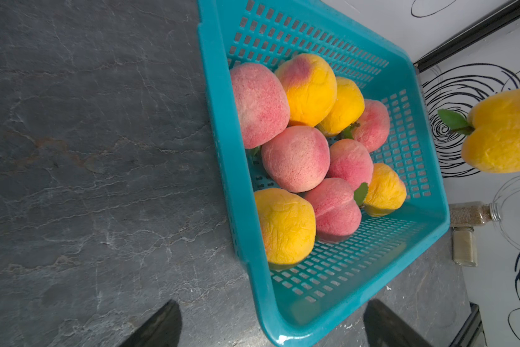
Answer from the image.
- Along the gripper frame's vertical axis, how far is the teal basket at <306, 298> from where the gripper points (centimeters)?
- 5.5 centimeters down
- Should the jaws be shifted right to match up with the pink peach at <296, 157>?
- yes
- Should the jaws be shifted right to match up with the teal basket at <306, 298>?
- yes
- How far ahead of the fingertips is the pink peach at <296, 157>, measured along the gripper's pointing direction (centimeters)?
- 14.3 centimeters
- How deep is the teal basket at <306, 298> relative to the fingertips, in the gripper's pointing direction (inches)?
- 1.9 inches
